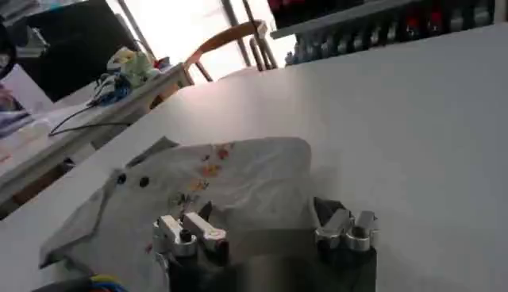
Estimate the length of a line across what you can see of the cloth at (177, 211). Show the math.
Actual size ~ 30.0 cm
Edges: (69, 258), (309, 155)
Size in the image = sqrt((309 - 69)**2 + (258 - 155)**2) = 261 px
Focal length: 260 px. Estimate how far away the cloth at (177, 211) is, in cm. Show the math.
Distance = focal length * actual size / size in the image = 260 * 30.0 / 261 = 29.9 cm
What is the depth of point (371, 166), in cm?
25.2
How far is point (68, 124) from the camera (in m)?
1.050
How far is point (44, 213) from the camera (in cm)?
45.5
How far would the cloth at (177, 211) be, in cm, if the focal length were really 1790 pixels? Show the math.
Distance = focal length * actual size / size in the image = 1790 * 30.0 / 261 = 205.7 cm
